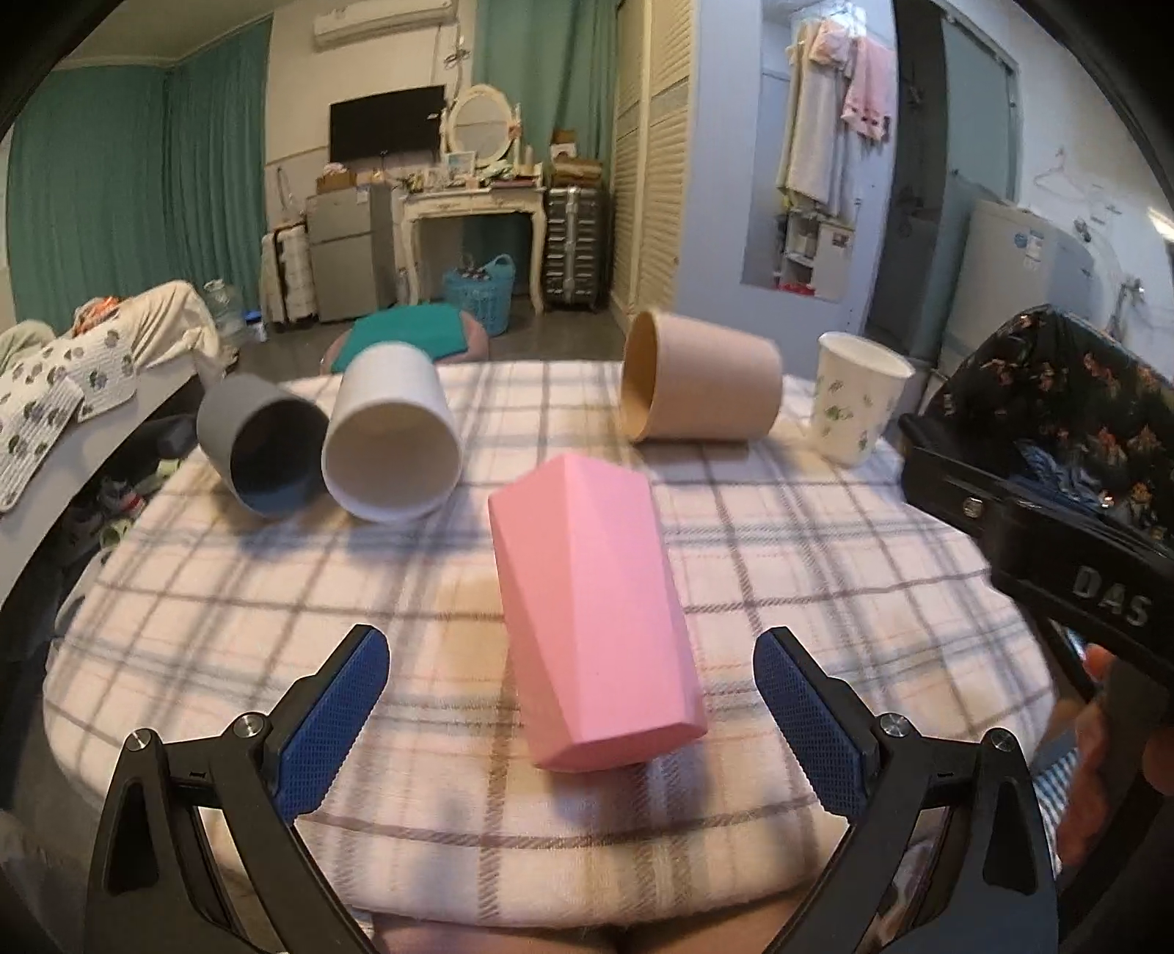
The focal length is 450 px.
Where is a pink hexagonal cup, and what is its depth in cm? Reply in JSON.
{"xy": [605, 674], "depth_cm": 11.0}
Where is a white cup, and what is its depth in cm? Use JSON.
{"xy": [393, 445], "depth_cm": 20.9}
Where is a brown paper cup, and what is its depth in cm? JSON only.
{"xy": [695, 379], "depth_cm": 24.5}
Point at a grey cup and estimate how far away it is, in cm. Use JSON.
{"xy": [263, 435], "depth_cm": 25.0}
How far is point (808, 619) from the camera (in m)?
0.182
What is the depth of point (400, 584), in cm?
19.5
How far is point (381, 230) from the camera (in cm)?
209.1
